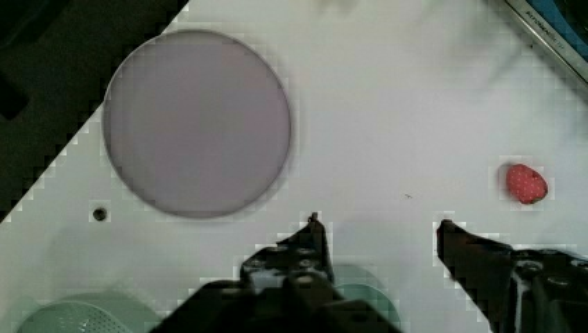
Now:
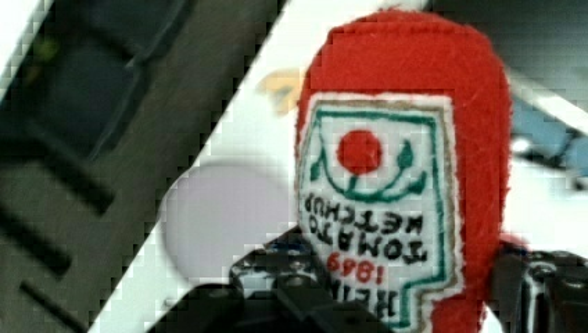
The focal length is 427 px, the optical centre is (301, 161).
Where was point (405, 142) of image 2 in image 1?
out of view
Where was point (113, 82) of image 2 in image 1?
hidden
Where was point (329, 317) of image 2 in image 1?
on the gripper
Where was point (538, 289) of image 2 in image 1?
on the gripper
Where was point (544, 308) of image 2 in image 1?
on the gripper
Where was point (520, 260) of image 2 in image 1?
on the gripper
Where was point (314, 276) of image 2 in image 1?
on the gripper
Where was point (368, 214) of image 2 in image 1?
out of view
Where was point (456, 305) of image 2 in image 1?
moved
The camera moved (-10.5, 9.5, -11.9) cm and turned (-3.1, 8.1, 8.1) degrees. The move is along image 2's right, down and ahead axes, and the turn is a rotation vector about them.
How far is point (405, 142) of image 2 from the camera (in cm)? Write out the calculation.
In image 1: out of view, so can't triangulate
Estimated depth ≈ 12.2 cm
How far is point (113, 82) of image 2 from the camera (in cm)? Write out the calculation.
In image 1: hidden, so can't triangulate
Estimated depth ≈ 131.5 cm
